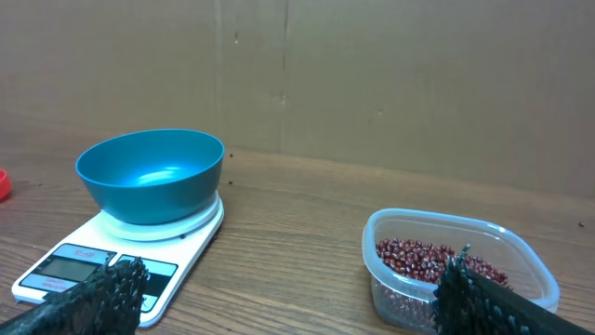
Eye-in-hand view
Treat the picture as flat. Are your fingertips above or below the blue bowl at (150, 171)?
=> below
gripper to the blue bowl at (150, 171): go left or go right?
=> left
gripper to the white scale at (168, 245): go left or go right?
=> left
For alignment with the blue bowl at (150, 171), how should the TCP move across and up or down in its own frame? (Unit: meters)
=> left 0.213; down 0.118
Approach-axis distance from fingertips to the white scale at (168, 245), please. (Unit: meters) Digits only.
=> 0.197
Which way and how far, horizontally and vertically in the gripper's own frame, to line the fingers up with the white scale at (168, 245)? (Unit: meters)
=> left 0.143; down 0.149
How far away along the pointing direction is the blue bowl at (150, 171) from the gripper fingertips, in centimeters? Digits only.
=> 32.1
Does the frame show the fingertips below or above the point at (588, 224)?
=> below
